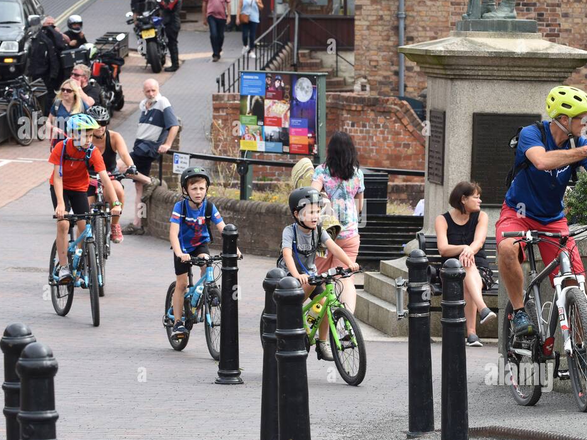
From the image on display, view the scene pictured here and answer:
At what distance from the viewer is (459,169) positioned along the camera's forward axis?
12.0 meters

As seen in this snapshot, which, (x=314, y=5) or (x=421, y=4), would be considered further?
(x=314, y=5)

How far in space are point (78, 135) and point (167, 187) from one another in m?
6.51

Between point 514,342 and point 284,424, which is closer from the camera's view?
point 284,424

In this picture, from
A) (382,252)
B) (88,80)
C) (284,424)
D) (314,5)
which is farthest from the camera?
(314,5)

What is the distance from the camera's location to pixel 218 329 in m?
10.7

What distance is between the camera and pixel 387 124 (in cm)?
2436

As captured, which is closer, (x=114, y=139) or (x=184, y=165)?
(x=114, y=139)

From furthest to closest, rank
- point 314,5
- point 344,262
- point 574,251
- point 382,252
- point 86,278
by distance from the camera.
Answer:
point 314,5, point 382,252, point 86,278, point 344,262, point 574,251

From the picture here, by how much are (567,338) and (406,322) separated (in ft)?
15.2

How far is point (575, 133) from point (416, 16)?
17890mm

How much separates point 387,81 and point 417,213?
9173mm

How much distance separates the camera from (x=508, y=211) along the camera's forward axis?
8.14 meters

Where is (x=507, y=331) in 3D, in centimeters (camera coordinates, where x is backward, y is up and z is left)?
(-851, -73, -141)

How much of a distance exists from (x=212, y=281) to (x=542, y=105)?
3464 millimetres

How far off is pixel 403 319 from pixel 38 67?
559 inches

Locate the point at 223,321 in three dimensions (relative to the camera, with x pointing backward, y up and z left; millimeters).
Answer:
(-9595, -751, 513)

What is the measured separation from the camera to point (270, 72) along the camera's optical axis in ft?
63.0

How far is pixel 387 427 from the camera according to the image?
8014 mm

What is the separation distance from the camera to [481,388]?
9243 millimetres

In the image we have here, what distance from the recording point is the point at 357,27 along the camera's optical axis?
25693 millimetres

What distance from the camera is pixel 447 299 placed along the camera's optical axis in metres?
6.68

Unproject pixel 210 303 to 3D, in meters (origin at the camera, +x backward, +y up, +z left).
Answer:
(-10.59, -0.68, 0.67)
